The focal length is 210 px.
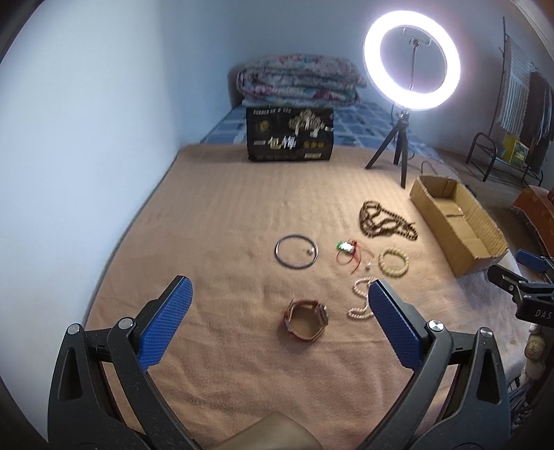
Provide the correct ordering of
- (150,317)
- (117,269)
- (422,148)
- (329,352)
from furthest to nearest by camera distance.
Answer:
(422,148)
(117,269)
(329,352)
(150,317)

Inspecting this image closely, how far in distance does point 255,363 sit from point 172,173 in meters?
0.518

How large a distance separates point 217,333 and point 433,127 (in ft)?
7.389

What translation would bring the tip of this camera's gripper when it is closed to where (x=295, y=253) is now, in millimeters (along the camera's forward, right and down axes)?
(218, 30, 23)

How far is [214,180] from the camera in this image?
0.509 m

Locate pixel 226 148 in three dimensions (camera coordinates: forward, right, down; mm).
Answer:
(636, -163, -222)

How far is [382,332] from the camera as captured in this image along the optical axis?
0.241 m

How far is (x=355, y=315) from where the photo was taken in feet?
0.866

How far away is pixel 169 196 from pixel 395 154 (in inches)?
25.58

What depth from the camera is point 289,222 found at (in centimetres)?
40.3

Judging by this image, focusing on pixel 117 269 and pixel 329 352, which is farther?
pixel 117 269

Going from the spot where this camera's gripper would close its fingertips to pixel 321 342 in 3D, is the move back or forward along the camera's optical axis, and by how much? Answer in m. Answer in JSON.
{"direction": "forward", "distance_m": 0.111}

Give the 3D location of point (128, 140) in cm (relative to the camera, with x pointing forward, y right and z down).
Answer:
(37.0, -33.7, -17.5)

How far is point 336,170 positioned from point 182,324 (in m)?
0.501

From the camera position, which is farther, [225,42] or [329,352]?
[225,42]

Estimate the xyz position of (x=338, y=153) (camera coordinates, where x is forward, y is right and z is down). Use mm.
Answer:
(626, 190, -204)

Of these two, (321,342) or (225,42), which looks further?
(225,42)

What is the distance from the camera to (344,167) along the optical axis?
56.7cm

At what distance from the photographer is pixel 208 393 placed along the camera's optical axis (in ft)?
0.612

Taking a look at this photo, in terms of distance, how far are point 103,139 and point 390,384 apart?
2.036 ft

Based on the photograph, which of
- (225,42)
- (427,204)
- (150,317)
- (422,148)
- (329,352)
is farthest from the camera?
(225,42)

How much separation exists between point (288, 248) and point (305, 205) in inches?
4.83

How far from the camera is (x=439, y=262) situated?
12.43 inches

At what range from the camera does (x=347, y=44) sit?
1.051 meters

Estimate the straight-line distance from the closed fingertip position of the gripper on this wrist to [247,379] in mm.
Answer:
184

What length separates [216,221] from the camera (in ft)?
1.325

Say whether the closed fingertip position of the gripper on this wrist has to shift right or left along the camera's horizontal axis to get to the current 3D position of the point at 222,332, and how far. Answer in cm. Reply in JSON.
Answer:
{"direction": "left", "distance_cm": 7.4}
